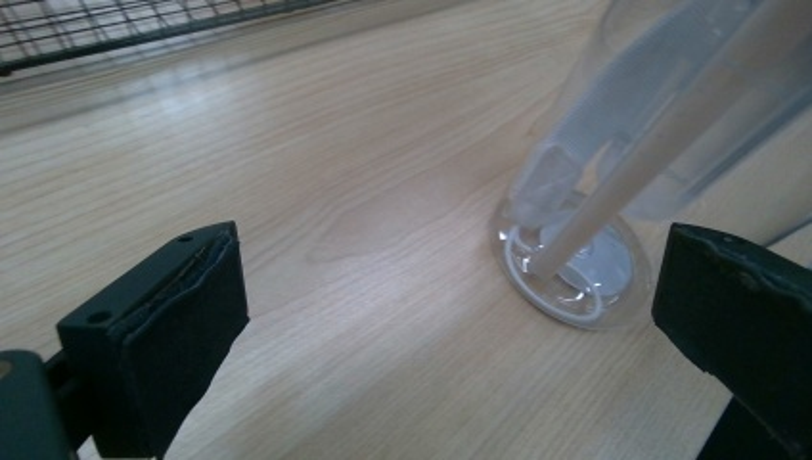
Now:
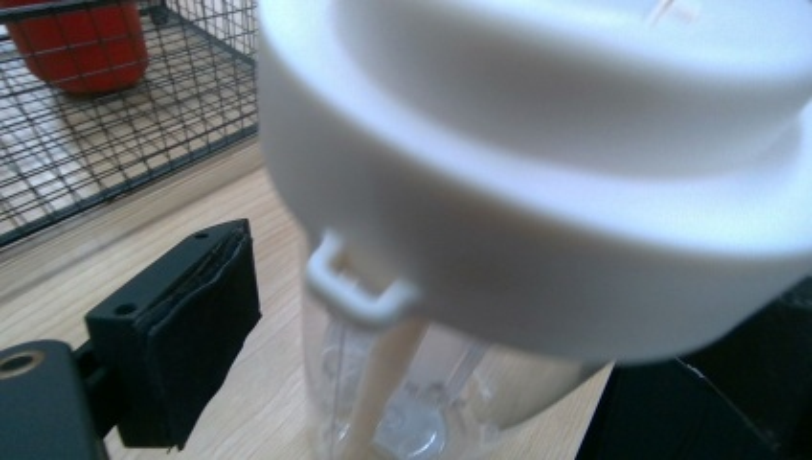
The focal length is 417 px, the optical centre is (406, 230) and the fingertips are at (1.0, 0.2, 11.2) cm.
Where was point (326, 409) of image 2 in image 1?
[515, 224]
